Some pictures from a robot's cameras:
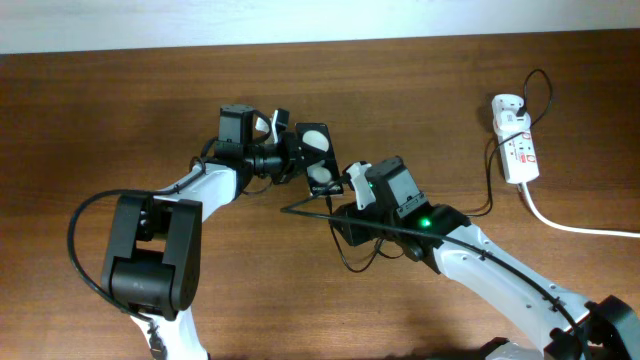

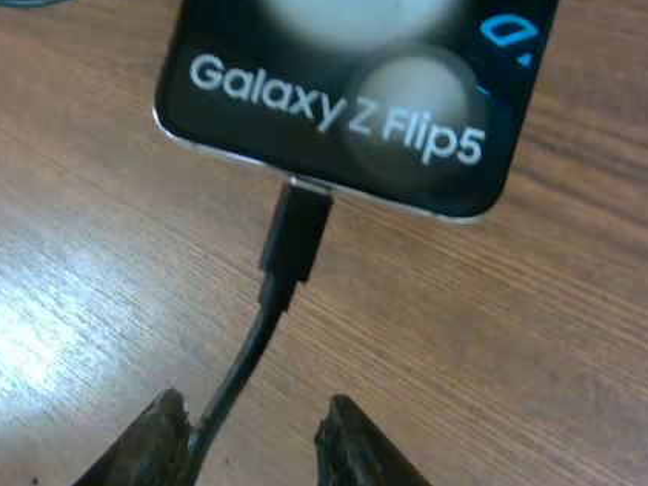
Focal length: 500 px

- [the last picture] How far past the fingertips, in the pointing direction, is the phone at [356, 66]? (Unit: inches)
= 1.2
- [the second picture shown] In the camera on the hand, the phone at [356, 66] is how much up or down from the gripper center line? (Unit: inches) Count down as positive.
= -2.4
